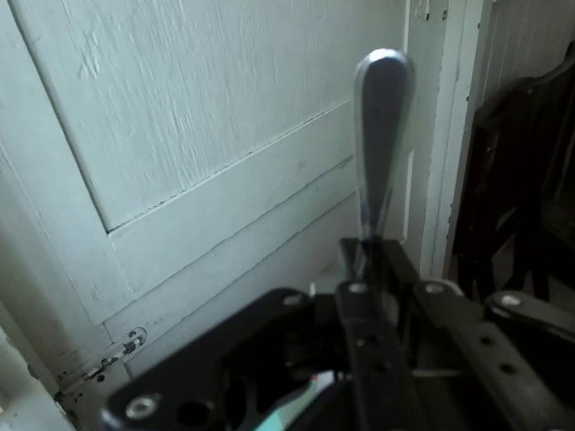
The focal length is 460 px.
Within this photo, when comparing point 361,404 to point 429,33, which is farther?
point 429,33

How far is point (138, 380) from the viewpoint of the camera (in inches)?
3.57

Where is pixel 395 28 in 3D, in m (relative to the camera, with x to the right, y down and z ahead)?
(0.176, -0.304, 0.751)

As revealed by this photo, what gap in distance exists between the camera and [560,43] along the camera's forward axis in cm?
127.4

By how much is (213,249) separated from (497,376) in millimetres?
563

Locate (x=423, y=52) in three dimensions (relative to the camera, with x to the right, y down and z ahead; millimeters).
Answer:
(246, -297, 839)

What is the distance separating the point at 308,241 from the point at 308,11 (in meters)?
0.369

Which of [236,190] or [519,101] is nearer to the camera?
[236,190]

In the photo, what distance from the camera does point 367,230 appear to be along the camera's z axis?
172 millimetres

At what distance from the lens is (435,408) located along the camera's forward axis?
85 mm

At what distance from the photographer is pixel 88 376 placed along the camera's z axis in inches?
21.71

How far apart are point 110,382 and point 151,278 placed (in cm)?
14.7

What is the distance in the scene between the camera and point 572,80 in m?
1.127

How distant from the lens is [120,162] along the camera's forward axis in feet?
1.572

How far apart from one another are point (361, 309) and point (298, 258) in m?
0.678

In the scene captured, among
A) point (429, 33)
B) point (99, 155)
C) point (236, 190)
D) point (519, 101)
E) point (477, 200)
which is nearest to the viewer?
point (99, 155)

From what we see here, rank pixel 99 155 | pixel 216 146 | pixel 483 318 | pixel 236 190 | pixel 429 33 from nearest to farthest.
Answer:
pixel 483 318 → pixel 99 155 → pixel 216 146 → pixel 236 190 → pixel 429 33

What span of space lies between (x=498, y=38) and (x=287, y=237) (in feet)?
2.120

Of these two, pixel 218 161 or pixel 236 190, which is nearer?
pixel 218 161

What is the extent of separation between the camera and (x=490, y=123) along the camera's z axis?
3.390 ft

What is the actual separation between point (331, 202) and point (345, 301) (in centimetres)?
68.7

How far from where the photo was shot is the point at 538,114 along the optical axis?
1.045 m

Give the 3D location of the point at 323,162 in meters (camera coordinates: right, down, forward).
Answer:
(0.057, -0.086, 0.740)
